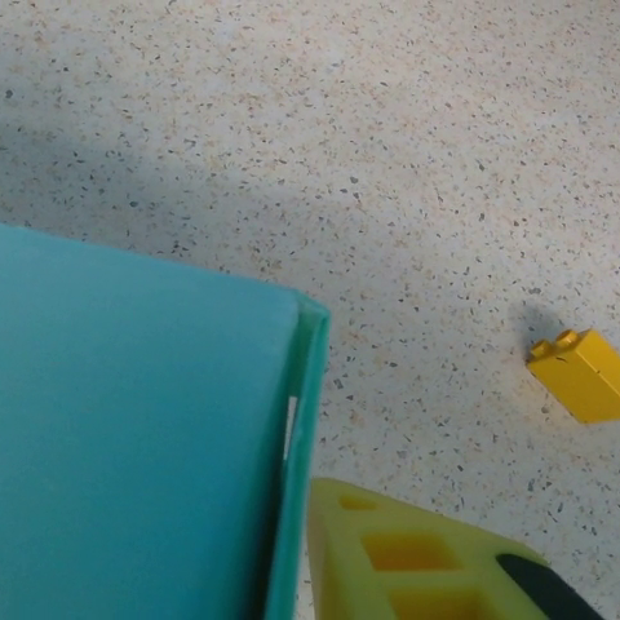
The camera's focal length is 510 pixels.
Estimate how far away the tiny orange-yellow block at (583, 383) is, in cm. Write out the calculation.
Real size ≈ 3.4 cm
Endpoints: (563, 404), (615, 352)
Size in the image = √((615 − 563)² + (404 − 352)²) = 74 px
Distance from the camera = focal length × real size ÷ size in the image = 510 × 3.4 ÷ 74 = 23.4 cm
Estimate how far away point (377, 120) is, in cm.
27.3
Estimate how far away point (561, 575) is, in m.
0.21
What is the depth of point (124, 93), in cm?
24.7
